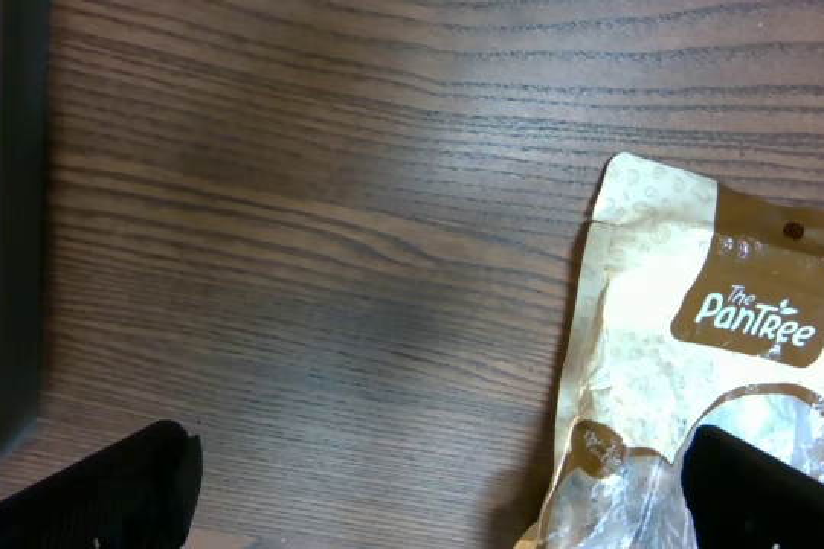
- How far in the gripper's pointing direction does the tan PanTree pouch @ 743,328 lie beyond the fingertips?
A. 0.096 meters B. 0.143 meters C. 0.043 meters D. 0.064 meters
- A
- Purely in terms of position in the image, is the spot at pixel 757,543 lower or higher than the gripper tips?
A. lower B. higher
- A
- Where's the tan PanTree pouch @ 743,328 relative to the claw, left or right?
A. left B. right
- B
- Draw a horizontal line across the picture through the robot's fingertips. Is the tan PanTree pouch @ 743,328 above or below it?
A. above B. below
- A
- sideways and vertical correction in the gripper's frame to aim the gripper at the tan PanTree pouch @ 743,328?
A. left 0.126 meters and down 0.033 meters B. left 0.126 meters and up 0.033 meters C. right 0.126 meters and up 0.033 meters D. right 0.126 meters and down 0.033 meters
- D
